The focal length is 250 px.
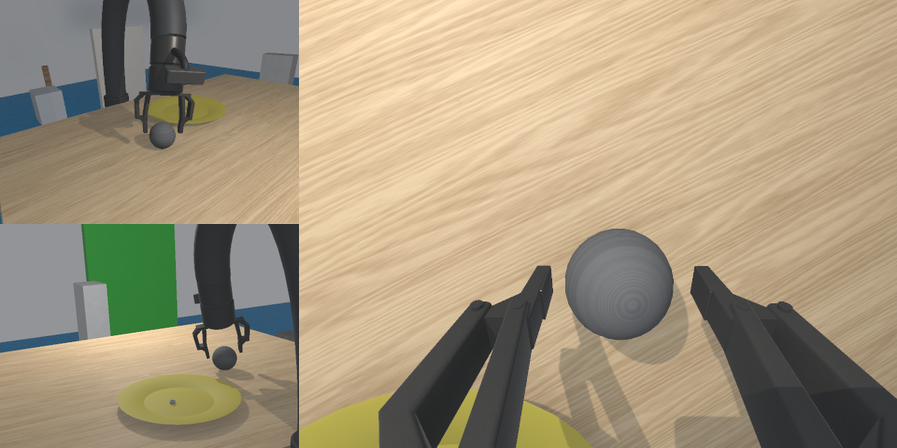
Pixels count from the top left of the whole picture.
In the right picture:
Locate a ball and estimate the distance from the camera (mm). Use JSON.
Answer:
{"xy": [619, 283], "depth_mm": 105}

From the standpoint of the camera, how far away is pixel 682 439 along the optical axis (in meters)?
0.19

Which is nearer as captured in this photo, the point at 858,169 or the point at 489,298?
the point at 489,298

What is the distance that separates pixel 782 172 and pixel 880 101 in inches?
3.39

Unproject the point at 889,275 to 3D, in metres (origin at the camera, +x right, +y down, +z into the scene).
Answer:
(0.228, 0.041, 0.195)

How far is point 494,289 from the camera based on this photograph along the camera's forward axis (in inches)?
6.01

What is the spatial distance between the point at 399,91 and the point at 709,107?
0.18 m

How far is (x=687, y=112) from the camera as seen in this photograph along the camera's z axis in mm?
154

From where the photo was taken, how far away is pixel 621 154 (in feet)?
0.50

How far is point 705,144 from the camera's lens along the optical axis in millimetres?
159

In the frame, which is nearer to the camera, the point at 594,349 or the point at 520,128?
the point at 520,128

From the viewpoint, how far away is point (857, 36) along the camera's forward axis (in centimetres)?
16.3

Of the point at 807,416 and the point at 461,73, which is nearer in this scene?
the point at 807,416

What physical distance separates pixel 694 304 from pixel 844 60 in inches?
7.47

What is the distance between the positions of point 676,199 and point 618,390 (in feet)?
0.46

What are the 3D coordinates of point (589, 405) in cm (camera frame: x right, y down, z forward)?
(-0.6, 12.7, 17.3)

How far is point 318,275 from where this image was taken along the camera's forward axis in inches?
5.43

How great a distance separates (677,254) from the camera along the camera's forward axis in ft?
0.55
